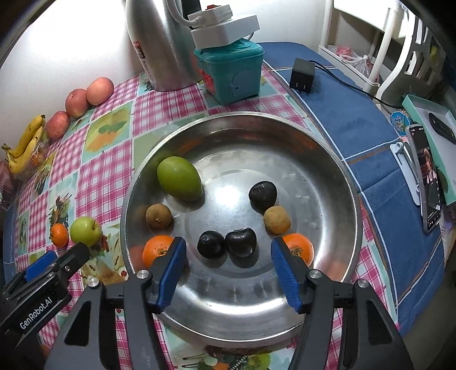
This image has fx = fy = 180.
**Determine whether the green fruit at pixel <179, 179> is wider than 6 centimetres. (yes/no)**
no

**distance from camera to the charger at pixel <303, 72>? Roughly is fine. Say it as you would aloud.**
twenty-one centimetres

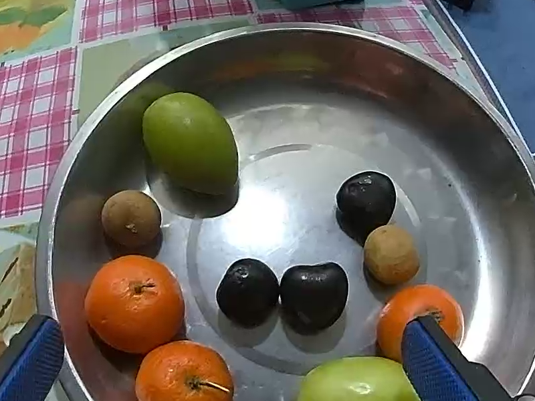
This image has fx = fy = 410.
**distance from camera to the steel bowl at pixel <318, 103>? Roughly is fine. Say it as you would aloud.**
twenty-two centimetres

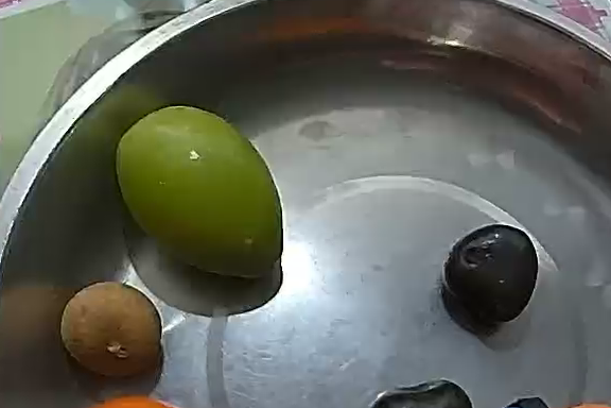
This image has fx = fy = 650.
**distance from camera to the brown fuzzy fruit at pixel <109, 325>? Roughly is fine. Say it as you would aloud.**
seventeen centimetres

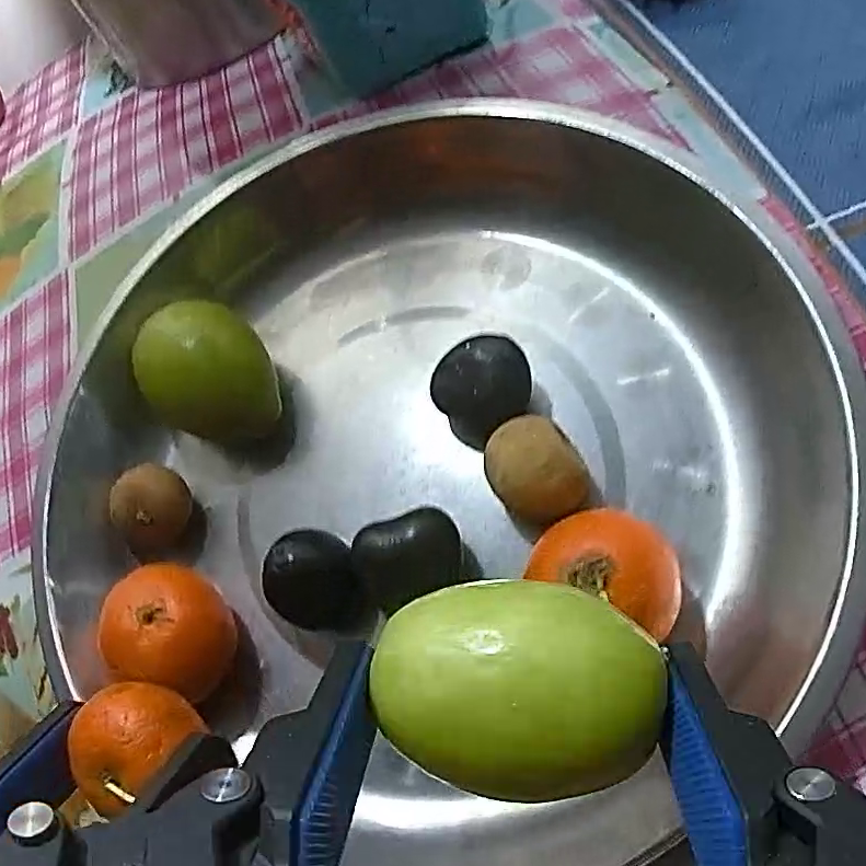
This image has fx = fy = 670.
**distance from camera to the green fruit at pixel <521, 689>? Roughly is fine. Say it as you would aloud.**
ten centimetres

